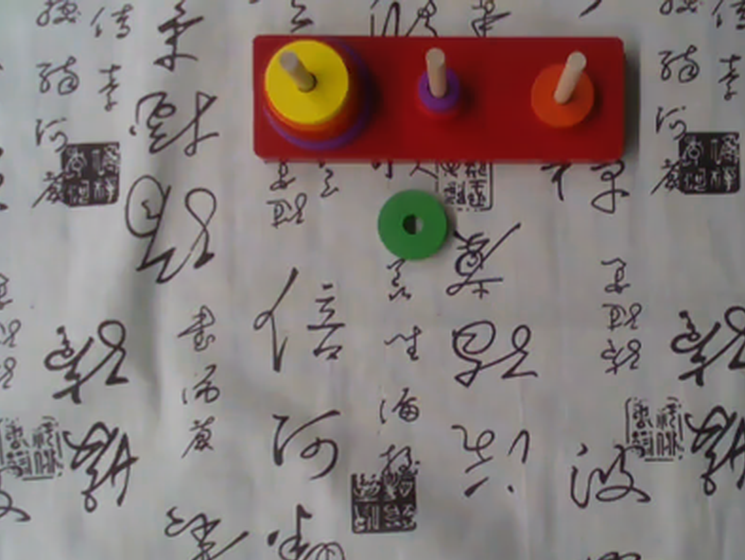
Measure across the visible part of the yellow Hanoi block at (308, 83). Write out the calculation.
Actual size ≈ 3.8 cm
Edge pixels: (279, 113), (338, 54)
Size in the image = sqrt((338 - 279)^2 + (113 - 54)^2) = 83 px
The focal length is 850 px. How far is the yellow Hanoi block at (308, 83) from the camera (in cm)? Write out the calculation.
Depth = focal length * actual size / size in the image = 850 * 3.8 / 83 = 38.9 cm
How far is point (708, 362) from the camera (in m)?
0.426
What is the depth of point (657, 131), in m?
0.429
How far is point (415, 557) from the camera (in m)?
0.422
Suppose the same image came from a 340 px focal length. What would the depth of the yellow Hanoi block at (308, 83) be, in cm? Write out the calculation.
Depth = focal length * actual size / size in the image = 340 * 3.8 / 83 = 15.6 cm
